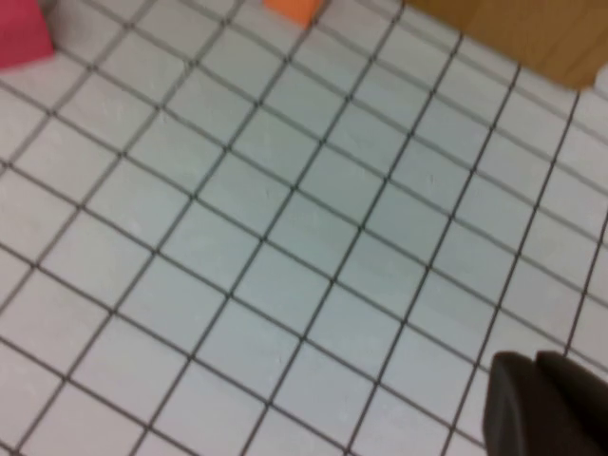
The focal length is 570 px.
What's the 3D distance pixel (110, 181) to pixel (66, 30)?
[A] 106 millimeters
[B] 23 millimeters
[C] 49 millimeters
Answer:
[A] 106 millimeters
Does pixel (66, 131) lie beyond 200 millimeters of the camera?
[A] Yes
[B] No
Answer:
[A] Yes
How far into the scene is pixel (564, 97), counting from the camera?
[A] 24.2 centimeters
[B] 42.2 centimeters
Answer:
[B] 42.2 centimeters
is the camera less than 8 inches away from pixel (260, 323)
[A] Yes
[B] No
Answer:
[B] No
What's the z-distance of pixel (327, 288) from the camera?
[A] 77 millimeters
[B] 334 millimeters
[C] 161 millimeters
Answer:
[B] 334 millimeters
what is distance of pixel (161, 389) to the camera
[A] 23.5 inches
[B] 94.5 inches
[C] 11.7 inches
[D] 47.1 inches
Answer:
[C] 11.7 inches
